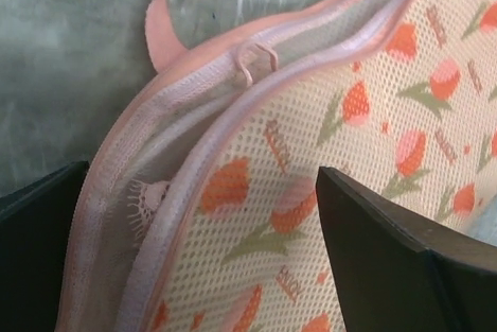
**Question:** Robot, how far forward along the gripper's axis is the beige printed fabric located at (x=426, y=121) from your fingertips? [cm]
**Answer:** 4.9 cm or so.

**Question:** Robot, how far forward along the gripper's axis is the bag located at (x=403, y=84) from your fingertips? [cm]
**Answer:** 5.4 cm or so.

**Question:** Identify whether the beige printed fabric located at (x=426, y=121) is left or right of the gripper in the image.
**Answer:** right

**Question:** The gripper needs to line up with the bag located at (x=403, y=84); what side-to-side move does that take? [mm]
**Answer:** Something like 89 mm right.

